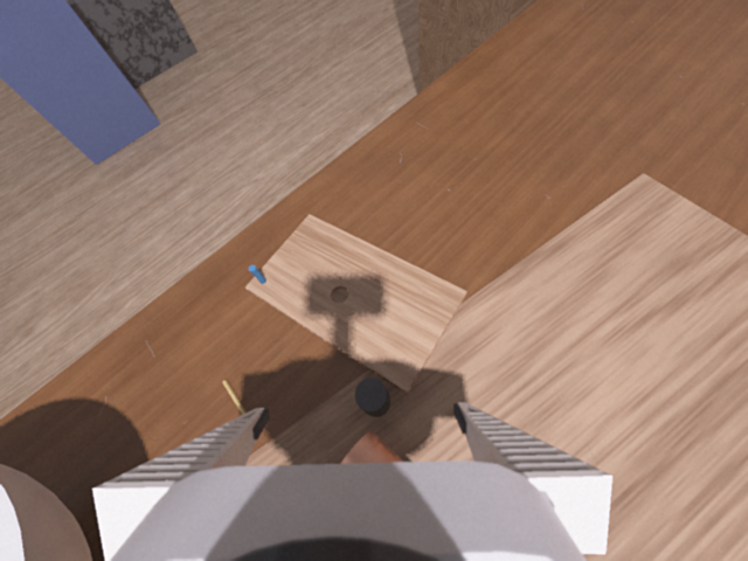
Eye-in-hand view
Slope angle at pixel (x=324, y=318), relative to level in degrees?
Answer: 0
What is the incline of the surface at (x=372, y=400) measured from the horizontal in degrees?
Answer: 0
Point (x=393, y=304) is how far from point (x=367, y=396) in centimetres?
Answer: 8
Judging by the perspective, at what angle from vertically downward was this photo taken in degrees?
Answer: 29
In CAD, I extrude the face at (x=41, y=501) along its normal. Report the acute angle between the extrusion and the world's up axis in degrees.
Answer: 74
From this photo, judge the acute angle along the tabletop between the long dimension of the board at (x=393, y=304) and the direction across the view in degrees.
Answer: 34
